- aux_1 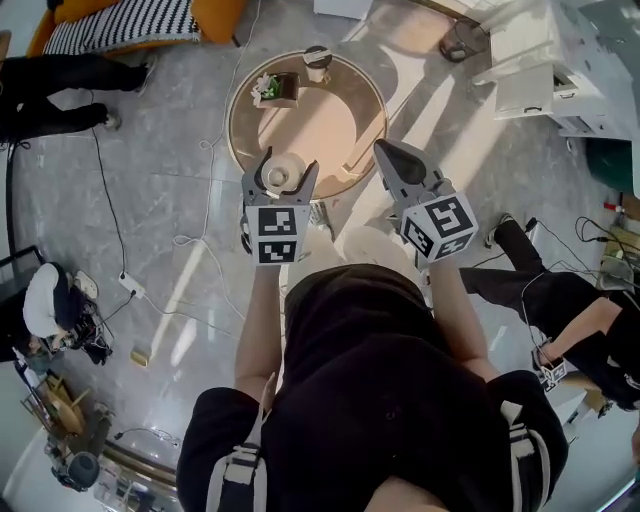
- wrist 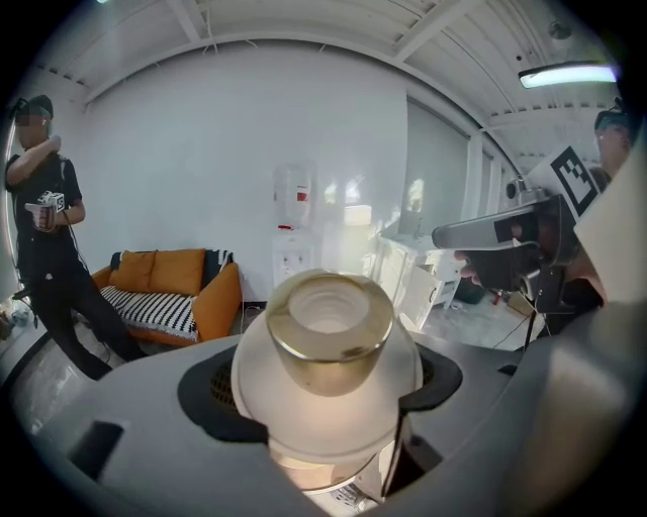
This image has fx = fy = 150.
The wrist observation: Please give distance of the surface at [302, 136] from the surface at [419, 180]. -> About 55.6 in.
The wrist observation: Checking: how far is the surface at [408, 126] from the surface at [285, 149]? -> About 57.4 in.
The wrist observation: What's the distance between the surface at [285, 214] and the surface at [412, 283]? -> About 44.7 in.
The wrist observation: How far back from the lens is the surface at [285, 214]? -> About 40.4 in.
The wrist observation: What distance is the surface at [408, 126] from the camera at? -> About 51.1 in.
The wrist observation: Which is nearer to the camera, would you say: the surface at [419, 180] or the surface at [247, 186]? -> The surface at [247, 186].
